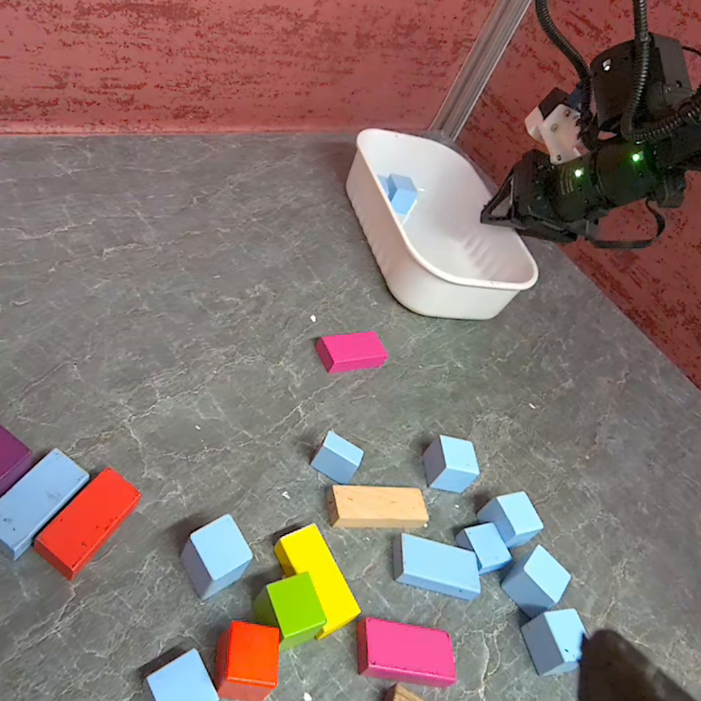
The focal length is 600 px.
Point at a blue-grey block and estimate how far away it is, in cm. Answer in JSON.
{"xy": [442, 568], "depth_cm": 42.3}
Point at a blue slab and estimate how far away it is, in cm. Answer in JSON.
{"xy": [51, 482], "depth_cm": 36.9}
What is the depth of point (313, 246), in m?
0.642
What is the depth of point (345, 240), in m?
0.671
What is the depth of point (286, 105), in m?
0.780
